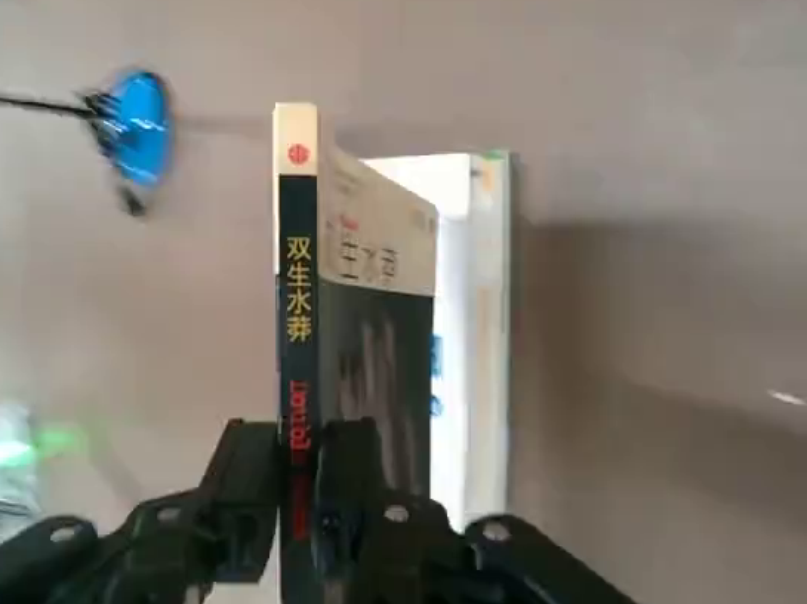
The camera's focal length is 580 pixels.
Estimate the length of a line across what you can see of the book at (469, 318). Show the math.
Real span ≈ 23.2 cm
Endpoints: (437, 154), (506, 504)
Span in pixels = √((506 - 437)² + (504 - 154)²) = 357 px
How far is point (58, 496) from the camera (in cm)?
112.0
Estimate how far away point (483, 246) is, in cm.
33.9
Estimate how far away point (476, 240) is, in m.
0.335
